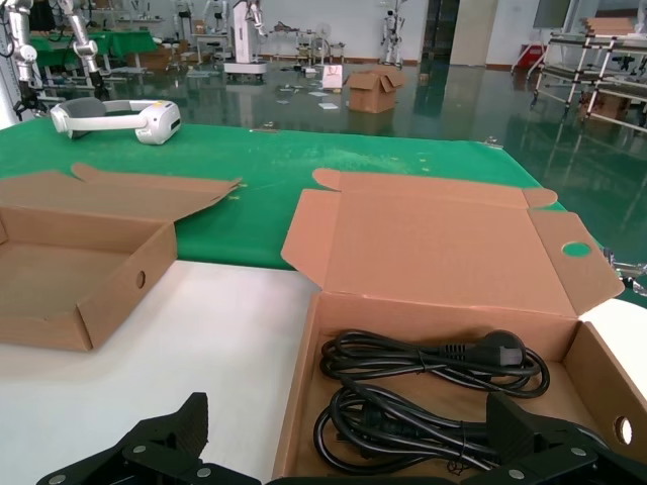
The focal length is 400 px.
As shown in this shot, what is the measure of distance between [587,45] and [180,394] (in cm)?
472.5

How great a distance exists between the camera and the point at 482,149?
2.911 ft

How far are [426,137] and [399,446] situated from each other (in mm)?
3491

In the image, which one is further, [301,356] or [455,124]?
[455,124]

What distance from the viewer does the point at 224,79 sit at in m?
5.563

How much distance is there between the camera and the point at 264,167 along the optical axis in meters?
0.759

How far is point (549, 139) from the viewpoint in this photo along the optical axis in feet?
11.536

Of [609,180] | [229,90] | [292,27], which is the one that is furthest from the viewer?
[292,27]

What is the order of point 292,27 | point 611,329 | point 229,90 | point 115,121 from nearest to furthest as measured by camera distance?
point 611,329
point 115,121
point 229,90
point 292,27

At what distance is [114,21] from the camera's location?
5803 mm

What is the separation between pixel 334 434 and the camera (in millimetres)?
299

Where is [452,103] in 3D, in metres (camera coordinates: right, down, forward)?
(1.448, -1.605, 4.494)

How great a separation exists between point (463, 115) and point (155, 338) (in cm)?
426.9

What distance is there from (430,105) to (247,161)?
4088 millimetres

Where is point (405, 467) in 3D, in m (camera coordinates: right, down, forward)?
(0.056, 0.156, 0.274)

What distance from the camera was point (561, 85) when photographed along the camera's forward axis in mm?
4770

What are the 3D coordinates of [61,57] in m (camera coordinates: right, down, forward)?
(-3.134, -2.222, 4.643)

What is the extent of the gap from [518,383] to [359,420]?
0.515ft

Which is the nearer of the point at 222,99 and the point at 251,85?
the point at 222,99

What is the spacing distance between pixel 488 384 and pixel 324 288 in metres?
0.166

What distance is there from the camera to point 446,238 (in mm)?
442

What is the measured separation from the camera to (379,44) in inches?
240.92

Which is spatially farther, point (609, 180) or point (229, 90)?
point (229, 90)
